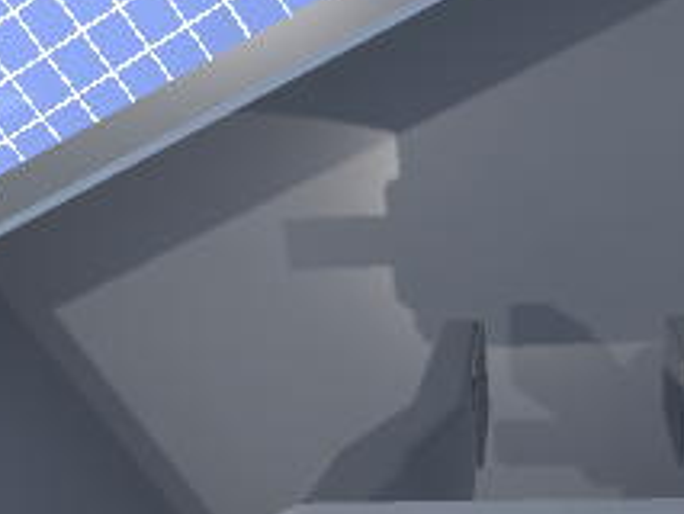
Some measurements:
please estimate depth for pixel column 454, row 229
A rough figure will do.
146 millimeters.

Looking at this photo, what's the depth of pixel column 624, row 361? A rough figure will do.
147 millimeters.

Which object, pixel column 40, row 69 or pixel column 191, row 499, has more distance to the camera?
Pixel column 191, row 499.

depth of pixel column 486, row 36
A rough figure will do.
127 millimeters.

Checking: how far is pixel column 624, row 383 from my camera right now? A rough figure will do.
150 millimeters.

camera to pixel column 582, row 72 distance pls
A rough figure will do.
124 millimeters.

